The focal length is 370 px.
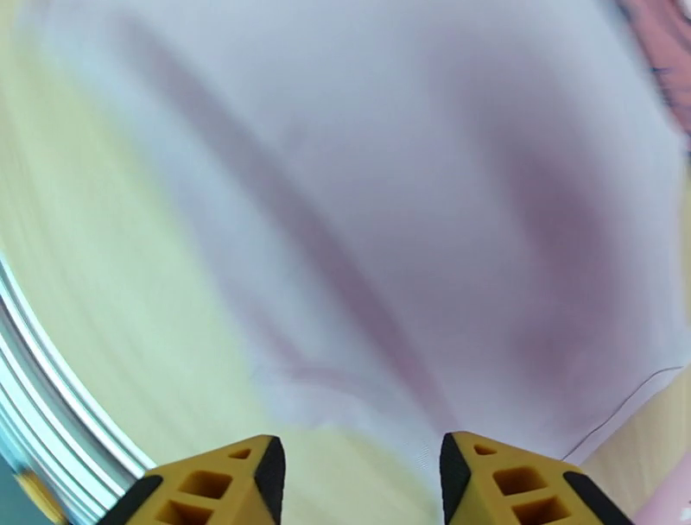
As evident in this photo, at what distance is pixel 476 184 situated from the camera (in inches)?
6.80

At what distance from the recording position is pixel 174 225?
0.154 m

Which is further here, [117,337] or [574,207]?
[574,207]

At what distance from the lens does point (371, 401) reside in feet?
0.600

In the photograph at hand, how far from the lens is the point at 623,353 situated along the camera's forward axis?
211 mm

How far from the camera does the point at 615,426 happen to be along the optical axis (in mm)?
225

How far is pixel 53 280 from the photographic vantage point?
5.75 inches

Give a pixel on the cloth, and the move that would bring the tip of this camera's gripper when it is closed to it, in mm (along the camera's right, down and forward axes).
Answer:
(415, 216), offset (26, -75, 81)

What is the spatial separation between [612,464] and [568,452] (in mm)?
94

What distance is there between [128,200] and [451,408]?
20.5 centimetres

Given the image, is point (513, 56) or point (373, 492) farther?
point (373, 492)

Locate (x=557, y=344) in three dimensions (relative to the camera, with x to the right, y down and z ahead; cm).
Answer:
(12.5, 4.5, 19.7)

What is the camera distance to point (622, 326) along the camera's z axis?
0.206m

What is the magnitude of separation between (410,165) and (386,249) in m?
0.042

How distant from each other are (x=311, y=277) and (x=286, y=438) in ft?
0.294

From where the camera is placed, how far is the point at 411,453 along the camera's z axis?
0.633ft

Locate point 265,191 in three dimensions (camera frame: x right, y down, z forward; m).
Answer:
(-0.041, -0.037, 0.159)

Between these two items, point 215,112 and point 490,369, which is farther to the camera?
point 490,369
